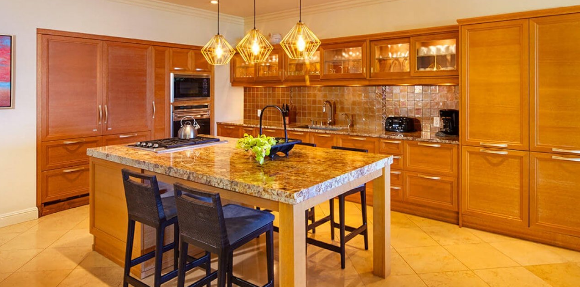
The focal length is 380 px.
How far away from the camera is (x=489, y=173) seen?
3629 millimetres

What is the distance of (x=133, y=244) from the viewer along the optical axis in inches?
109

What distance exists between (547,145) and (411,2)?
7.39 feet

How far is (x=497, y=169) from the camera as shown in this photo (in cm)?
358

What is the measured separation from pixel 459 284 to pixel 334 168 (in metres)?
1.30

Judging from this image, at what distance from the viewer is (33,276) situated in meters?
2.89

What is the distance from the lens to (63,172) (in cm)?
443

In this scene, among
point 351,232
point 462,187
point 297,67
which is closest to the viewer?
point 351,232

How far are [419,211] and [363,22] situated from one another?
2.51 metres

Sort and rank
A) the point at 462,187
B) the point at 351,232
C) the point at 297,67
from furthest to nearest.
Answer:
the point at 297,67 → the point at 462,187 → the point at 351,232

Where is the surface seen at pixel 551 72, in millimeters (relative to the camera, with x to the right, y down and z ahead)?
(2254, -616, 3247)

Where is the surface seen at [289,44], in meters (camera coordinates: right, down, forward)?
(0.00, -0.77, 2.96)

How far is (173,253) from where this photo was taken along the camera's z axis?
116 inches

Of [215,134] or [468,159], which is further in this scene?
[215,134]

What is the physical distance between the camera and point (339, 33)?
5.21 meters

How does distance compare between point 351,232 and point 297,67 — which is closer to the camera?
point 351,232

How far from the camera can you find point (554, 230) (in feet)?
11.0

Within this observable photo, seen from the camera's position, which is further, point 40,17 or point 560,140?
point 40,17

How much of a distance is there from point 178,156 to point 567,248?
3.37m

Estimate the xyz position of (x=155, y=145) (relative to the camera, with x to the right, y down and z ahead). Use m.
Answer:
(-1.12, 0.01, 3.18)

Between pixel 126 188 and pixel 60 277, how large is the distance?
107cm

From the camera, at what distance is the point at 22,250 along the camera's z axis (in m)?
3.36

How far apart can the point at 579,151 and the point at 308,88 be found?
135 inches
